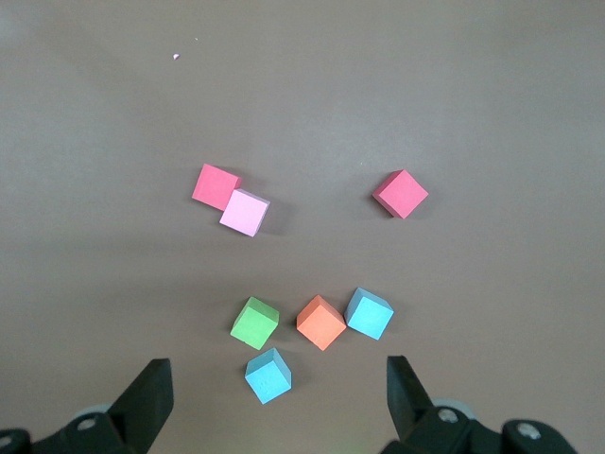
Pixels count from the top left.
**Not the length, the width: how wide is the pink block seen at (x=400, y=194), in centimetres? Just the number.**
6.4

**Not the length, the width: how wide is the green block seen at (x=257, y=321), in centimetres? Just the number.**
6.3

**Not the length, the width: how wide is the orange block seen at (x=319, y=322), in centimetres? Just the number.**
7.3

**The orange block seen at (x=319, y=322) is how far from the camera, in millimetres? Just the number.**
623

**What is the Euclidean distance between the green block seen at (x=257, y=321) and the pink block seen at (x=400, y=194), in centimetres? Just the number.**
31.8

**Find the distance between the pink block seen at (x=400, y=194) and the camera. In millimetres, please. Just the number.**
596

